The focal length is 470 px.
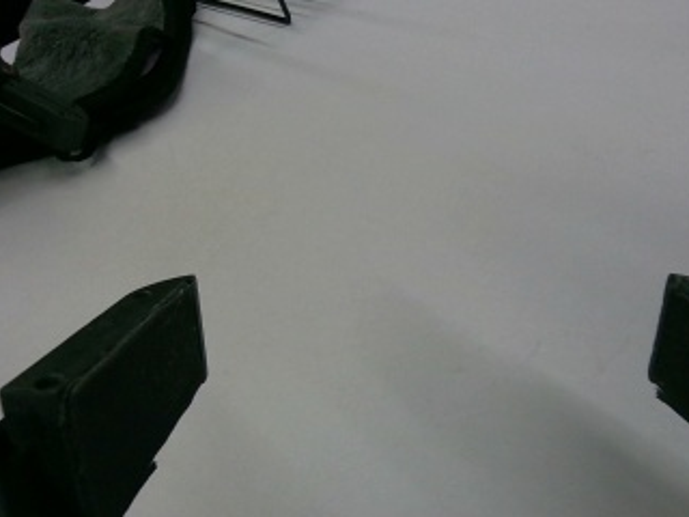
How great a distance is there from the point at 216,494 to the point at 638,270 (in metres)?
0.150

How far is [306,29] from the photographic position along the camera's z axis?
1.084ft

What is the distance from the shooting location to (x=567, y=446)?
120 mm

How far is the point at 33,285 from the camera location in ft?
0.781

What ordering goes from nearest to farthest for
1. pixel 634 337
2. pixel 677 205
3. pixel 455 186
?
pixel 634 337, pixel 677 205, pixel 455 186

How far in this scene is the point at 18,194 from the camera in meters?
0.300

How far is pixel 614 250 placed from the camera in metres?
0.151

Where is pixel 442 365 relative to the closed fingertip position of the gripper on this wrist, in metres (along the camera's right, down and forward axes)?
(0.013, 0.025, 0.034)

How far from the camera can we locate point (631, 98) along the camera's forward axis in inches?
7.60

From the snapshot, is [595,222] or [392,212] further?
[392,212]

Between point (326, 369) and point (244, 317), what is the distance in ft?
0.142

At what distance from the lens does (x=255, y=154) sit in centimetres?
25.1

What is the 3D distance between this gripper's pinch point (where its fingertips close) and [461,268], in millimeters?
60

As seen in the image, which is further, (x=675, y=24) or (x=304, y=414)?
(x=675, y=24)

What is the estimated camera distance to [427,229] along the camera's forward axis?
18.2cm

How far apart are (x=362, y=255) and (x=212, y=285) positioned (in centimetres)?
6.5

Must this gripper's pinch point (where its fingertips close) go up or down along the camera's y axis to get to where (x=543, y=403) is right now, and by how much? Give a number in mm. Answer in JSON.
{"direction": "down", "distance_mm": 33}

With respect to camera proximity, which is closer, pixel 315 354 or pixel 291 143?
pixel 315 354

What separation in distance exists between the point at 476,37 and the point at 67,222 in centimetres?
24.8

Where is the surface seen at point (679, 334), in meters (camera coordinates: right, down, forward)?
(0.060, 0.014, 0.079)

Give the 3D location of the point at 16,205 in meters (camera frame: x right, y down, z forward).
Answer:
(-0.195, -0.032, 0.294)

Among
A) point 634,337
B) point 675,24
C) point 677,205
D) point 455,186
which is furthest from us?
point 675,24

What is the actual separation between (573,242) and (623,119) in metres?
0.070

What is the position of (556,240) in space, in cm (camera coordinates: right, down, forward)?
(7.6, -0.7, 16.1)

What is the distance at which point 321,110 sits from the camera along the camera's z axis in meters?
0.258

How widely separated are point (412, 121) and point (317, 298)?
0.348ft

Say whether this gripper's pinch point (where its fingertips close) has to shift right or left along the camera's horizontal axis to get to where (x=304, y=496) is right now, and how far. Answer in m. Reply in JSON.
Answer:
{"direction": "left", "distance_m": 0.029}
